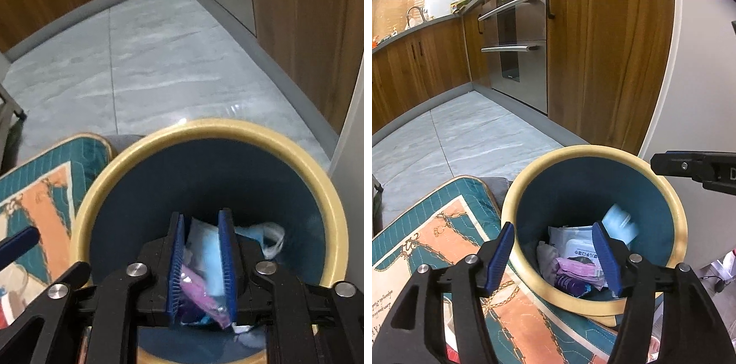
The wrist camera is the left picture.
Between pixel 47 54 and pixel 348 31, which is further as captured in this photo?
pixel 47 54

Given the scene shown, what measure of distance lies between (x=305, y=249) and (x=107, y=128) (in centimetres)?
61.4

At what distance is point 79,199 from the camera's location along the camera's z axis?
12.00 inches

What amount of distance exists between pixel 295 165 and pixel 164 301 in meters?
0.196

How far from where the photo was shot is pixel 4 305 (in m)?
0.227

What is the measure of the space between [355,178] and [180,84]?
60.2cm

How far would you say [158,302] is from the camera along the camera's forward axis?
0.237 feet

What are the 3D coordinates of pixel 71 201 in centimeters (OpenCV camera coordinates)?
(-13.8, 2.7, 30.5)

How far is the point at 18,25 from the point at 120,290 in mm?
1755

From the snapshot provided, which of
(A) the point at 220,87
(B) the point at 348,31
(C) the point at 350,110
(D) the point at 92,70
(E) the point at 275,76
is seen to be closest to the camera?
(C) the point at 350,110

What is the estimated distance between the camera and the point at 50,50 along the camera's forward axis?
1188mm

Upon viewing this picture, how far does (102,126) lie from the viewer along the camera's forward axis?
0.715 m

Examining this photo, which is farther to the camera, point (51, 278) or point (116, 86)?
point (116, 86)

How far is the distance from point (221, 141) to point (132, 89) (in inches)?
22.88

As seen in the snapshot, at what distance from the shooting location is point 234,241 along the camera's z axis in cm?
9.7

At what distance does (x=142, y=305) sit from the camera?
0.236 feet

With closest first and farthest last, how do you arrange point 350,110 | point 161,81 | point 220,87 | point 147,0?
point 350,110 → point 220,87 → point 161,81 → point 147,0

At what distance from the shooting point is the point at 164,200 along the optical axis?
34.3 centimetres

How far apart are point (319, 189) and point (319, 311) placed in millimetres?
164

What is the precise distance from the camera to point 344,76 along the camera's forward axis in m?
0.300

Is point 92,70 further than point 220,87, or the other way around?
point 92,70

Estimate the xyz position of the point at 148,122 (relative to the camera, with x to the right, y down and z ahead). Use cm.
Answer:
(-9.0, -15.6, 67.0)

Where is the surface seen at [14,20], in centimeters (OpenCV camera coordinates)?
(-105.0, -93.3, 110.7)
